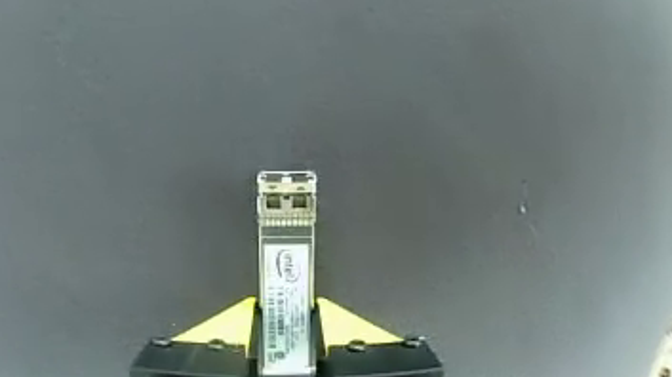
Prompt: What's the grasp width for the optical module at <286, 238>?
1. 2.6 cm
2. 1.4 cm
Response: 2.

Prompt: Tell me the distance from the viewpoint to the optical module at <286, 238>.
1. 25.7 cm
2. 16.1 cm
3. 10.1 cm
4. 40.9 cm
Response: 3.

